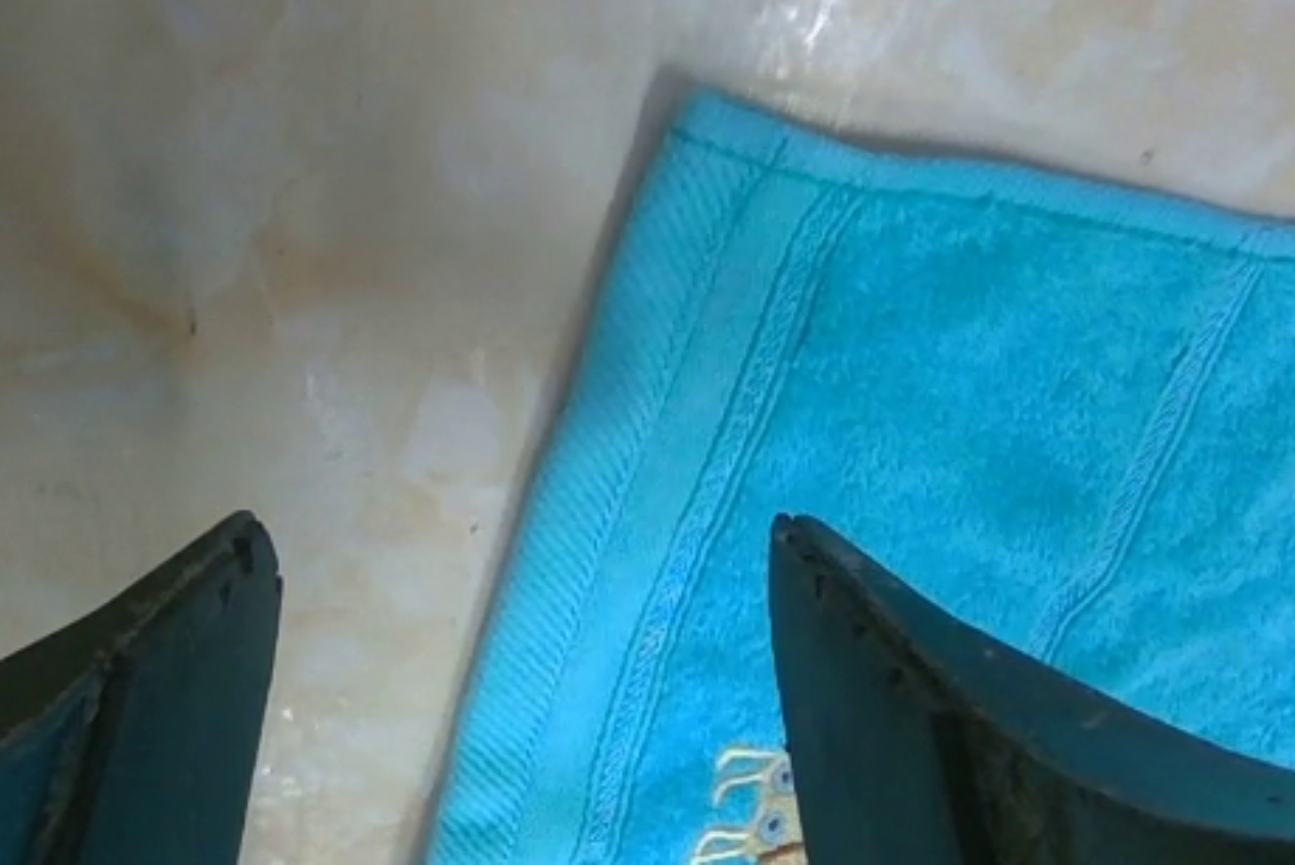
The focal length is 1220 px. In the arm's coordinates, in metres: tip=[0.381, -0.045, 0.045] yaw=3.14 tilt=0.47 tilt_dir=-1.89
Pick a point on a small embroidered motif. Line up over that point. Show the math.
Small embroidered motif: pixel (761, 843)
Going straight down, the gripper lands at: (489, 444)
Gap right in the image ≈ 0.051 m
Gap up in the image ≈ -0.090 m
Image right, in the arm's axes = (cos(yaw), sin(yaw)) = (cos(3.14), sin(3.14)) = (-1.000, 0.002)
Image up, in the arm's axes = (-sin(yaw), cos(yaw)) = (-0.002, -1.000)
Move = gap right × image right + gap up × image up = 0.051 × (-1.000, 0.002) + (-0.090) × (-0.002, -1.000) = (-0.051, 0.090) m
Goal = tip + move = (0.381, -0.045) + (-0.051, 0.090) = (0.330, 0.045) m
Distance to move = √((-0.051)² + 0.090²) = 0.103 m
Lined up already (within 0.02 m)? 0.103 ≥ 0.02, so no
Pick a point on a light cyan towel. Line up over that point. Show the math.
Light cyan towel: pixel (1268, 460)
Going straight down, the gripper lands at: (489, 444)
Gap right in the image ≈ 0.132 m
Gap up in the image ≈ -0.014 m
Image right, in the arm's axes = (cos(yaw), sin(yaw)) = (cos(3.14), sin(3.14)) = (-1.000, 0.002)
Image up, in the arm's axes = (-sin(yaw), cos(yaw)) = (-0.002, -1.000)
Move = gap right × image right + gap up × image up = 0.132 × (-1.000, 0.002) + (-0.014) × (-0.002, -1.000) = (-0.132, 0.014) m
Goal = tip + move = (0.381, -0.045) + (-0.132, 0.014) = (0.249, -0.031) m
Distance to move = √((-0.132)² + 0.014²) = 0.133 m
Lined up already (within 0.02 m)? 0.133 ≥ 0.02, so no
